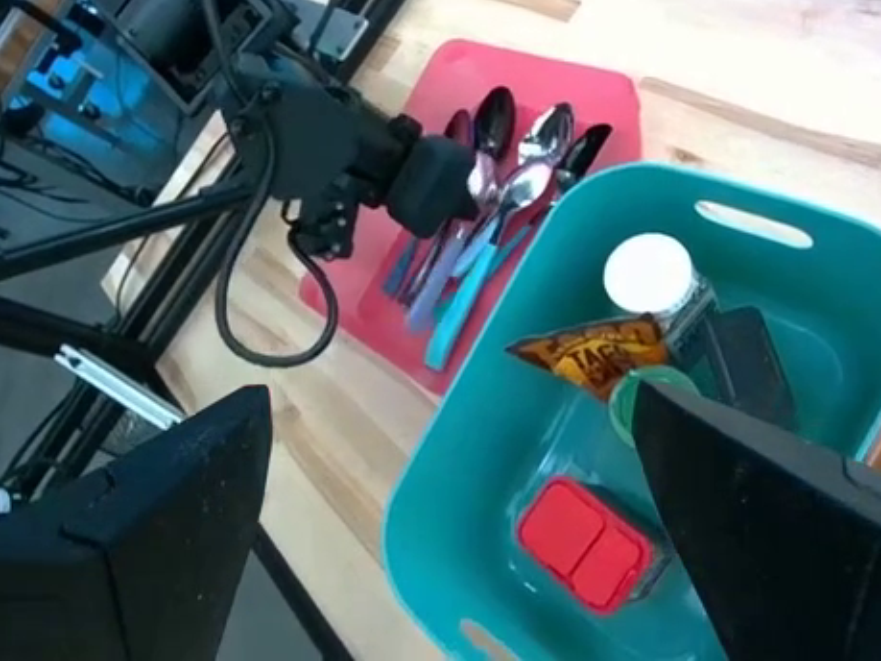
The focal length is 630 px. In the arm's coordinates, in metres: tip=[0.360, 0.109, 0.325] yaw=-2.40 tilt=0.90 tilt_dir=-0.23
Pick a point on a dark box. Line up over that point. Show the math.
Dark box: at (749, 354)
Going straight down, the gripper lands at: (757, 503)
Error right in the picture ≈ 0.018 m
Error up in the picture ≈ 0.069 m
Picture right, in the arm's axes = (cos(yaw), sin(yaw)) = (cos(-2.40), sin(-2.40)) = (-0.737, -0.675)
Picture up, in the arm's axes = (-sin(yaw), cos(yaw)) = (0.675, -0.737)
Move = error right × picture right + error up × picture up = 0.018 × (-0.737, -0.675) + 0.069 × (0.675, -0.737) = (0.033, -0.063) m
New position = tip + move = (0.360, 0.109) + (0.033, -0.063) = (0.393, 0.046) m
Distance to move = √(0.033² + (-0.063)²) = 0.071 m
Lined up to begin with (within 0.02 m)? 0.071 ≥ 0.02, so no
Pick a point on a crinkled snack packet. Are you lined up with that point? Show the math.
Crinkled snack packet: at (594, 354)
Going straight down, the gripper lands at: (757, 503)
Error right in the picture ≈ -0.059 m
Error up in the picture ≈ 0.080 m
Picture right, in the arm's axes = (cos(yaw), sin(yaw)) = (cos(-2.40), sin(-2.40)) = (-0.737, -0.675)
Picture up, in the arm's axes = (-sin(yaw), cos(yaw)) = (0.675, -0.737)
Move = error right × picture right + error up × picture up = -0.059 × (-0.737, -0.675) + 0.080 × (0.675, -0.737) = (0.097, -0.019) m
New position = tip + move = (0.360, 0.109) + (0.097, -0.019) = (0.457, 0.090) m
Distance to move = √(0.097² + (-0.019)²) = 0.099 m
Lined up (within 0.02 m)? 0.099 ≥ 0.02, so no
